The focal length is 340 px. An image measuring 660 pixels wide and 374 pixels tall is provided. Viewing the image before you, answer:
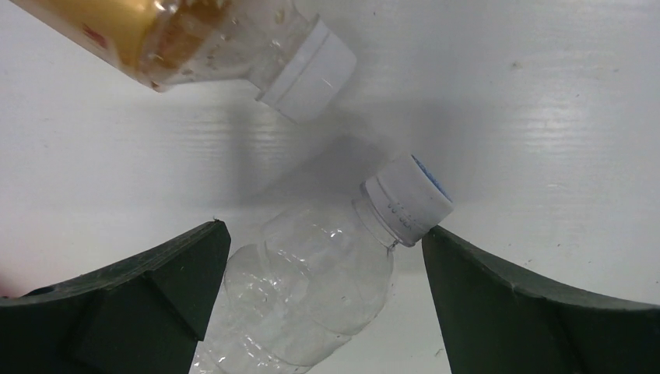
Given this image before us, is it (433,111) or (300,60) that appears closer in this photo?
(300,60)

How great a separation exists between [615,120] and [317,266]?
156mm

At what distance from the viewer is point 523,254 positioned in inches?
7.58

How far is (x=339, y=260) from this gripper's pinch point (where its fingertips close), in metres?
0.032

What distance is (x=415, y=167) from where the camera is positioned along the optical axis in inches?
4.75

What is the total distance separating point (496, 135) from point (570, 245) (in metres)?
0.088

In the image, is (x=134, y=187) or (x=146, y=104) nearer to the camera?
(x=146, y=104)

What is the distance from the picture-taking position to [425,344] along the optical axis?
0.760 feet

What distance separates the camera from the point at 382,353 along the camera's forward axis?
23.6 centimetres

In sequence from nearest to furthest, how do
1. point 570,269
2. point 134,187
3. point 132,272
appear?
point 132,272
point 134,187
point 570,269

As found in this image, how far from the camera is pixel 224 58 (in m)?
0.090

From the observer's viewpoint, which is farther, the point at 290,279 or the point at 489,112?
the point at 290,279

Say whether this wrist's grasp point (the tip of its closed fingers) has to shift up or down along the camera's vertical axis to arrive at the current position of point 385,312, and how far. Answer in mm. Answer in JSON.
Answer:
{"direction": "down", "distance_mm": 60}

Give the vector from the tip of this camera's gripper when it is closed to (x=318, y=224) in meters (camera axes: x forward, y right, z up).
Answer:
(0.023, -0.003, -0.001)

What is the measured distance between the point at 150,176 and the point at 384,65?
0.121 m

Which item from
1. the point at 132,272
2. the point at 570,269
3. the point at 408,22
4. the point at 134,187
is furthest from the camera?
the point at 570,269

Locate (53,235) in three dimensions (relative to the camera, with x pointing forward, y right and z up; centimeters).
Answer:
(18.0, -15.1, -2.4)

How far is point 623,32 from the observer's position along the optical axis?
135mm

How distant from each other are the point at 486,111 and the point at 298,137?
0.280 ft

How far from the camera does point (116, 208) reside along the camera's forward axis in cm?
17.2

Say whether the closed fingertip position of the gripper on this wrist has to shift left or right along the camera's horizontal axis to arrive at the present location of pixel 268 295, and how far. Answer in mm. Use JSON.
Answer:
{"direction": "left", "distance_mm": 29}

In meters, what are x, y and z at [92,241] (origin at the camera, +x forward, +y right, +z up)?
(0.182, -0.132, -0.027)

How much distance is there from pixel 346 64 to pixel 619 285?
225mm

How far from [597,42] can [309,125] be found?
12.4cm

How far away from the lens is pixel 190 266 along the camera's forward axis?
4.42 inches

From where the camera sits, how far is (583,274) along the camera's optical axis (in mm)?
202

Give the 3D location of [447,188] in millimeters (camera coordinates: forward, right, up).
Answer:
(170, 57, 1)
